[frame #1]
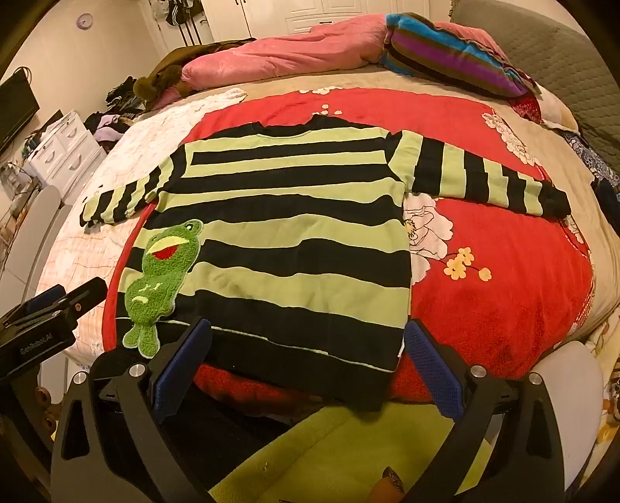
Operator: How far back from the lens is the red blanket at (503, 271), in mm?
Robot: 216
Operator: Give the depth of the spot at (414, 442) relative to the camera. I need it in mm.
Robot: 160
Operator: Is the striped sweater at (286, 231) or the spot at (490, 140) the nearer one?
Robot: striped sweater at (286, 231)
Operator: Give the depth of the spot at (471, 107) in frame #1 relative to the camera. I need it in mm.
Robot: 441
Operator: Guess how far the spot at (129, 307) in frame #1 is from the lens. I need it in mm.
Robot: 239
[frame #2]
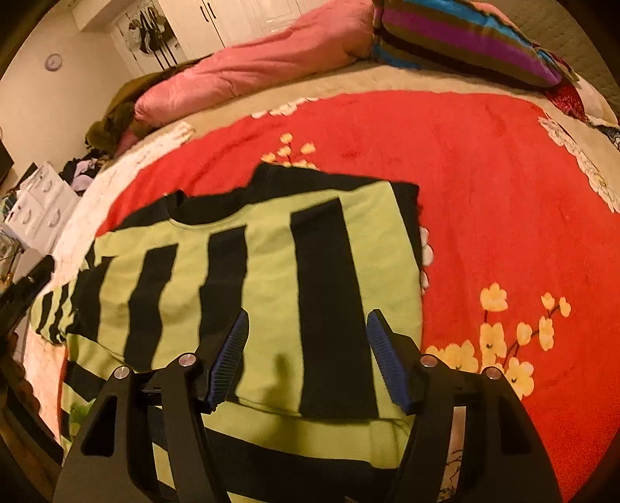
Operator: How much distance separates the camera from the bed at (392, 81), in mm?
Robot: 384
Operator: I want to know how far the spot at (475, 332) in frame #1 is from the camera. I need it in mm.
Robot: 192
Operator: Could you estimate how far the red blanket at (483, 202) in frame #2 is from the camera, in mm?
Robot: 164
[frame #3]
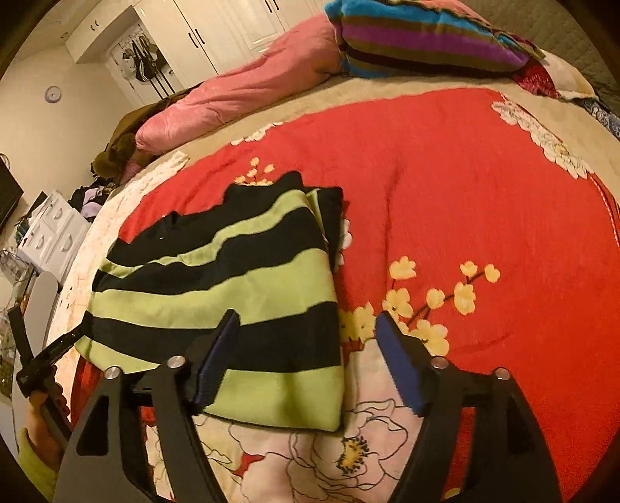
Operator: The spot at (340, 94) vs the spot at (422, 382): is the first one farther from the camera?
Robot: yes
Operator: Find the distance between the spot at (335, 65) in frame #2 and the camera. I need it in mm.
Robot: 492
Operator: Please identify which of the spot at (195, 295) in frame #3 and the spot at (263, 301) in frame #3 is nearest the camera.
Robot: spot at (263, 301) in frame #3
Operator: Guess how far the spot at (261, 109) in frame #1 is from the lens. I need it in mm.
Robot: 515
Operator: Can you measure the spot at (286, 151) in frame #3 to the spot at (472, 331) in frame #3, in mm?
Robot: 333
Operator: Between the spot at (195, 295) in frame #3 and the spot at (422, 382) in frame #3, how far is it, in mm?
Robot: 201
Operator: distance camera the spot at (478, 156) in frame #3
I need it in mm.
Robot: 207
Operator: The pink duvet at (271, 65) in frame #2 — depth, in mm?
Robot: 467
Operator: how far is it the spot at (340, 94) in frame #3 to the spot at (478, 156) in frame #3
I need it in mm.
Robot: 411
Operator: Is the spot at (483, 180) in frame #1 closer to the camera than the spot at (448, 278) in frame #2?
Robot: no
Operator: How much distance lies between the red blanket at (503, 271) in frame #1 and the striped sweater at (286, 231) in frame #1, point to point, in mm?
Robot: 282
